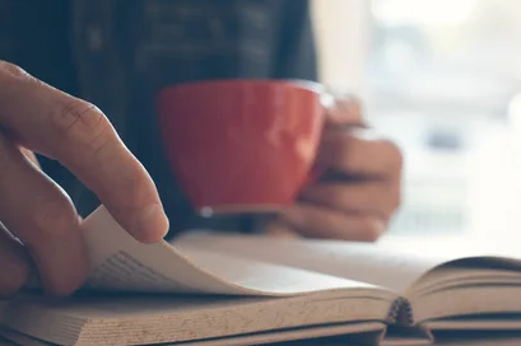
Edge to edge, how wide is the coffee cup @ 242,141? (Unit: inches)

3.5

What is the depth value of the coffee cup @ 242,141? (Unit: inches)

26.9

